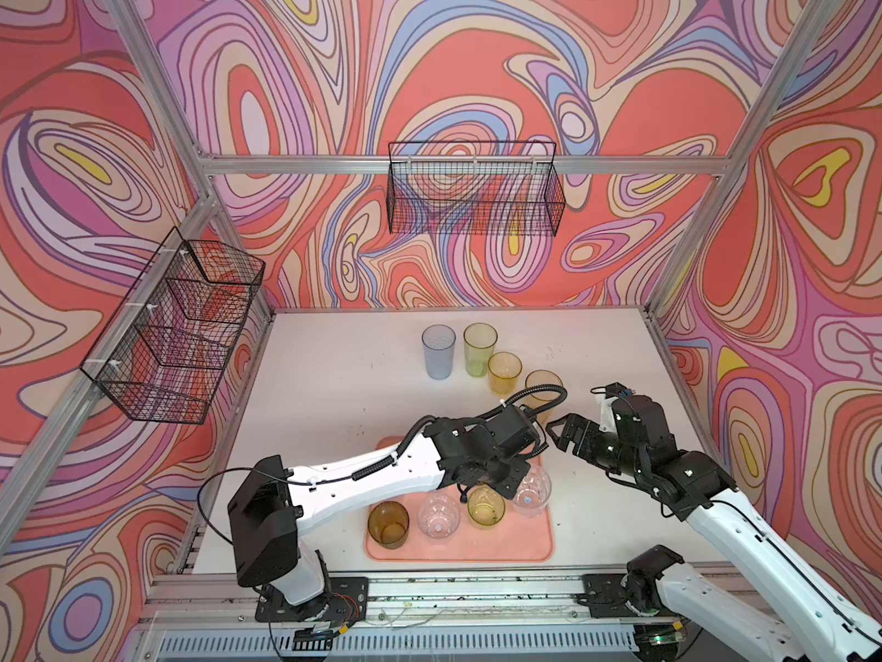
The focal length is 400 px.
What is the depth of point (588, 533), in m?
0.830
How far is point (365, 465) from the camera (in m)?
0.467
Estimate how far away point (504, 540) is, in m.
0.821
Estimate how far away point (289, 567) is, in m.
0.469
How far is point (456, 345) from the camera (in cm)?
99.8
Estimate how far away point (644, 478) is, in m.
0.564
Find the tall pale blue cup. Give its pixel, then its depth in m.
(438, 340), 1.043 m
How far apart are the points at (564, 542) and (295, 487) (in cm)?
60.1
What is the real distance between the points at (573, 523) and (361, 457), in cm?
56.5
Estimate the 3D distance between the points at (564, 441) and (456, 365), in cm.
45.4
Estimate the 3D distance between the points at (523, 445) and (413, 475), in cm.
17.8
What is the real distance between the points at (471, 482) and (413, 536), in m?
0.361
